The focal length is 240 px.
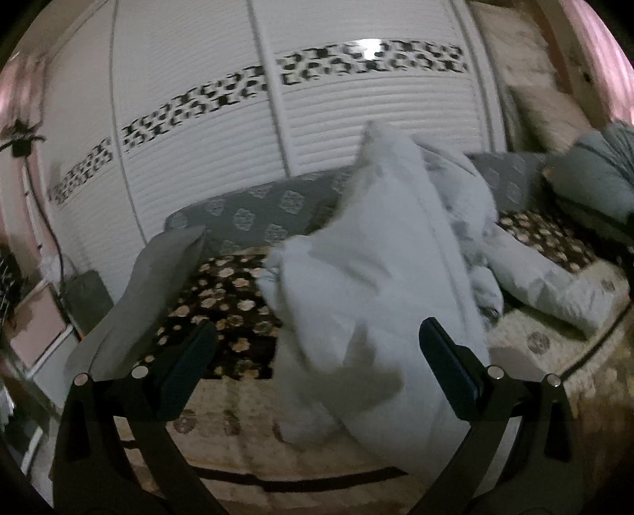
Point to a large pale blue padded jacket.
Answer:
(380, 246)

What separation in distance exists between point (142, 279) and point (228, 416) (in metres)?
0.55

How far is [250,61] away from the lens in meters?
0.86

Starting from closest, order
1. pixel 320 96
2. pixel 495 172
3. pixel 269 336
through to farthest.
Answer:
pixel 269 336
pixel 495 172
pixel 320 96

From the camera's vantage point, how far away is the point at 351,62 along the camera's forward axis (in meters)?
0.84

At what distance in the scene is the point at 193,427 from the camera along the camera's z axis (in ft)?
1.02

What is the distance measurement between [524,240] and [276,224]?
866mm

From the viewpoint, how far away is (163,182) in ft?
3.60

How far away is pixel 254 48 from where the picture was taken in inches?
32.56

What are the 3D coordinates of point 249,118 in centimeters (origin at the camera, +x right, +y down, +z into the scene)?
(-30.2, -62.2, 98.4)

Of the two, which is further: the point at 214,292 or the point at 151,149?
the point at 151,149

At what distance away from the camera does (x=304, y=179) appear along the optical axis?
2.808 feet

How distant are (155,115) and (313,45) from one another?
2.892 feet

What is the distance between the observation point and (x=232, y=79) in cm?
89.8

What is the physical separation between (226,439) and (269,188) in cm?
79.4

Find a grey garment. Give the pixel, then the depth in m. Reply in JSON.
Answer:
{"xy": [139, 293], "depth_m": 0.608}

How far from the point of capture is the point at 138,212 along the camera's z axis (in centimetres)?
115.8

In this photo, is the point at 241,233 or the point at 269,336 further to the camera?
the point at 241,233

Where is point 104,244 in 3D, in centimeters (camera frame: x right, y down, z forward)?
(-146.5, -5.9, 123.3)
